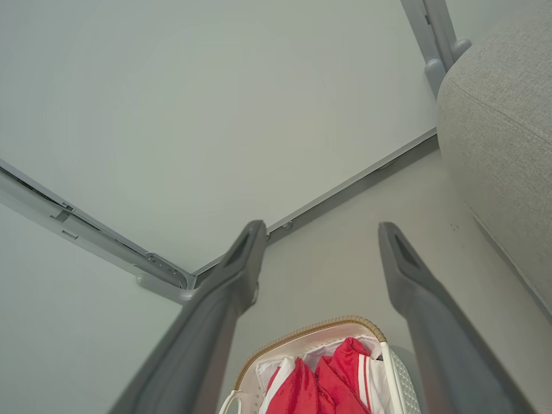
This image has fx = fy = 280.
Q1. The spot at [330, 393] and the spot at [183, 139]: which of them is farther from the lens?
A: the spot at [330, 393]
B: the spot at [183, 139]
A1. B

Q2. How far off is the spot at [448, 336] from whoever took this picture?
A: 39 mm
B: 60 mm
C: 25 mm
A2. B

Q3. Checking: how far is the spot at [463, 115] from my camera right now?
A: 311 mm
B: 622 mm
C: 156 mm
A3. A

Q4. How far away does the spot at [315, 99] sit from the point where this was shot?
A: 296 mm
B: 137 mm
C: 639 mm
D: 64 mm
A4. C

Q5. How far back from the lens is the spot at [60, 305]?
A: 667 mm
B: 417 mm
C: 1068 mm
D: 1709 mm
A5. A

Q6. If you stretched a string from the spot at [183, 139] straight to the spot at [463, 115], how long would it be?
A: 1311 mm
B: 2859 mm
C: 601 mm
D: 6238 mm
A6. C

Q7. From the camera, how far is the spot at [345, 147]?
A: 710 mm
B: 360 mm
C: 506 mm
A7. A

